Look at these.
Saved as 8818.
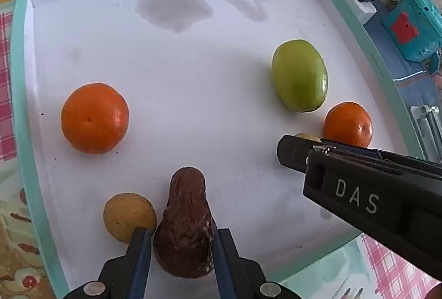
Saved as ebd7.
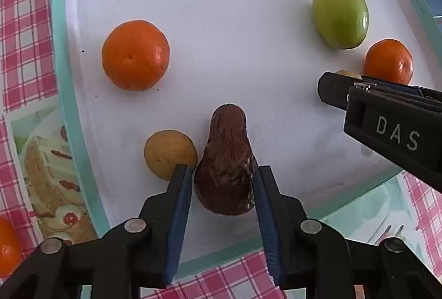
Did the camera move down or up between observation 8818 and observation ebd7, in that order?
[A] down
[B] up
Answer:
[A] down
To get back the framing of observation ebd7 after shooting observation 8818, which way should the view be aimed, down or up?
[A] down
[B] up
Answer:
[A] down
